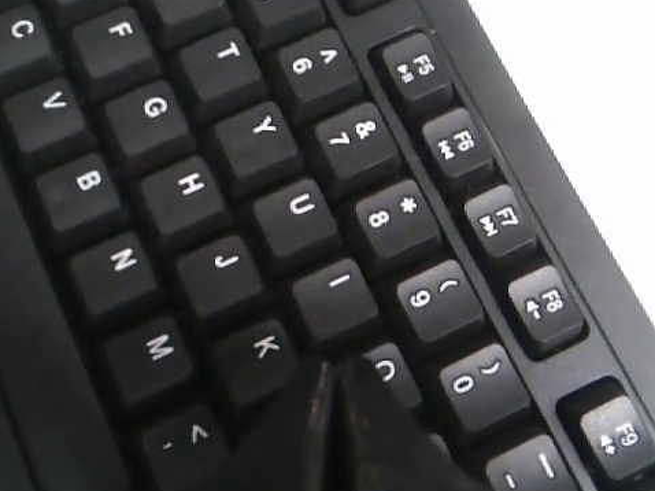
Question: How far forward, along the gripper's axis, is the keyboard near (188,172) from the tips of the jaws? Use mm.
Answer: 37 mm

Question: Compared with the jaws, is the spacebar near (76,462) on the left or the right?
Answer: Left

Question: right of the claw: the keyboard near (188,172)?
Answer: No

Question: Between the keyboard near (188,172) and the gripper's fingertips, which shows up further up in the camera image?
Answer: The keyboard near (188,172)

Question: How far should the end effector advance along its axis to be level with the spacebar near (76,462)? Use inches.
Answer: 0.3 in

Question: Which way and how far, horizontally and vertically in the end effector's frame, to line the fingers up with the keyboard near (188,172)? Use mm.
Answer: Left 30 mm; up 40 mm

